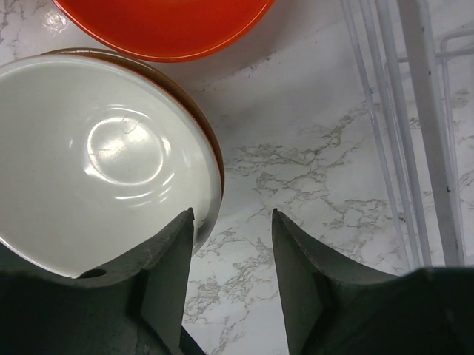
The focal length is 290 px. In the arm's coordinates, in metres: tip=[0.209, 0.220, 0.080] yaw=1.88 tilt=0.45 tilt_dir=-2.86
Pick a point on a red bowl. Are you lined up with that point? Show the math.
Red bowl: at (149, 29)
Where the gripper would land: (230, 167)
Offset right in the image ≈ -0.036 m
Offset up in the image ≈ 0.088 m
Image right, in the arm's axes = (cos(yaw), sin(yaw)) = (cos(1.88), sin(1.88)) = (-0.304, 0.953)
Image up, in the arm's axes = (-sin(yaw), cos(yaw)) = (-0.953, -0.304)
Move = offset right × image right + offset up × image up = -0.036 × (-0.304, 0.953) + 0.088 × (-0.953, -0.304) = (-0.073, -0.061) m
Goal = tip + move = (0.209, 0.220) + (-0.073, -0.061) = (0.136, 0.159) m
Distance to move = √((-0.073)² + (-0.061)²) = 0.095 m
Lined up (within 0.02 m)? 0.095 ≥ 0.02, so no
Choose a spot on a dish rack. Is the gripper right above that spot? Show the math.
Dish rack: at (424, 59)
Where the gripper would land: (230, 167)
Offset right in the image ≈ 0.123 m
Offset up in the image ≈ 0.074 m
Image right, in the arm's axes = (cos(yaw), sin(yaw)) = (cos(1.88), sin(1.88)) = (-0.304, 0.953)
Image up, in the arm's axes = (-sin(yaw), cos(yaw)) = (-0.953, -0.304)
Move = offset right × image right + offset up × image up = 0.123 × (-0.304, 0.953) + 0.074 × (-0.953, -0.304) = (-0.108, 0.095) m
Goal = tip + move = (0.209, 0.220) + (-0.108, 0.095) = (0.101, 0.315) m
Distance to move = √((-0.108)² + 0.095²) = 0.144 m
Lined up (within 0.02 m)? 0.144 ≥ 0.02, so no
